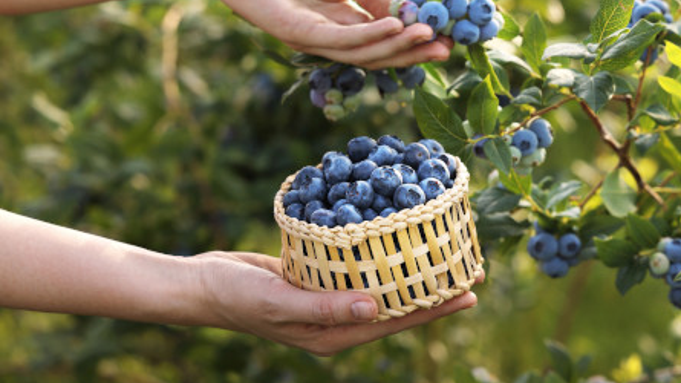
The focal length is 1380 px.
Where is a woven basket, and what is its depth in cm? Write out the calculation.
Pixel: (387, 253)
Endpoints: (282, 256), (479, 248)
Span in pixels = √((479 − 282)² + (256 − 248)²) = 197 px
Actual span ≈ 11.8 cm
Distance from the camera = focal length × actual span / span in pixels = 1380 × 11.8 / 197 = 82.7 cm
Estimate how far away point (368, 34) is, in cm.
88.7
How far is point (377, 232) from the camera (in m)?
0.802
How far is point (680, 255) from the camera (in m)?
0.892
